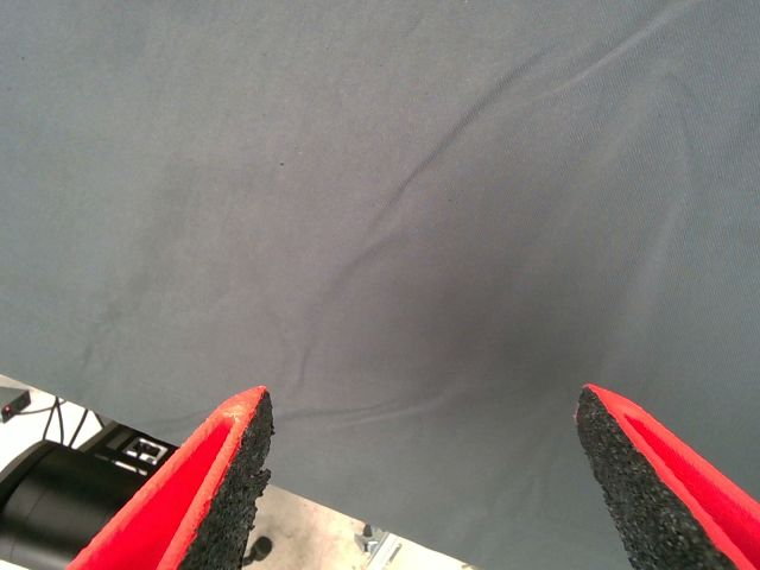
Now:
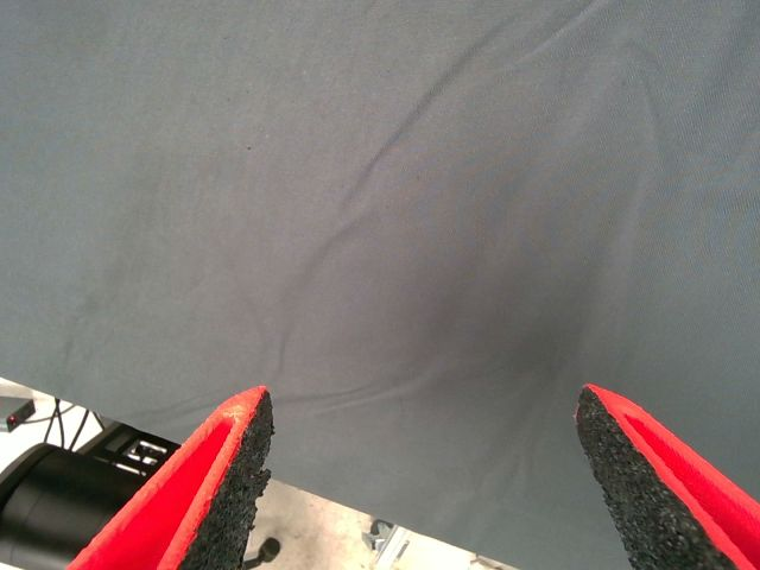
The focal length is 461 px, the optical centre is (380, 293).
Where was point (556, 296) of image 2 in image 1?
[580, 321]
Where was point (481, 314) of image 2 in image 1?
[505, 336]
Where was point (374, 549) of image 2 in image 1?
[366, 551]
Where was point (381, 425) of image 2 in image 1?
[399, 442]
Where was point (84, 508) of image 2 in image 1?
[86, 508]
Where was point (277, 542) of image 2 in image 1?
[269, 541]
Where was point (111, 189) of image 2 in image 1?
[139, 199]
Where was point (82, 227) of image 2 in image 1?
[108, 235]
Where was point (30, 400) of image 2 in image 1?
[26, 391]
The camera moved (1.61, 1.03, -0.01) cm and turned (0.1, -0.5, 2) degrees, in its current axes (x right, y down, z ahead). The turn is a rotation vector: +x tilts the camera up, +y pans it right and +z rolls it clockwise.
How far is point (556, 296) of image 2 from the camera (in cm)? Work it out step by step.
In image 1: (580, 321)
Lens distortion: small
Corrected for the turn = (580, 321) rotated by (-0.1, 0.5, -2) degrees = (586, 315)
Shift in x = 586 − 556 = 30 px
Pixels from centre = 586 − 380 = 206 px
Depth = (focal length × move right − pixels from centre × move ahead) / shift = (461 × 1.61 − 206 × (-0.01)) / 30 = (742.21 − (-2.06)) / 30 = 744.27 / 30 = 24.8 cm
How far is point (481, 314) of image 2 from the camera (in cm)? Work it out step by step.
In image 1: (505, 336)
Lens distortion: small
Corrected for the turn = (505, 336) rotated by (-0.1, 0.5, -2) degrees = (511, 332)
Shift in x = 511 − 481 = 30 px
Pixels from centre = 511 − 380 = 131 px
Depth = (focal length × move right − pixels from centre × move ahead) / shift = (461 × 1.61 − 131 × (-0.01)) / 30 = (742.21 − (-1.31)) / 30 = 743.52 / 30 = 24.8 cm
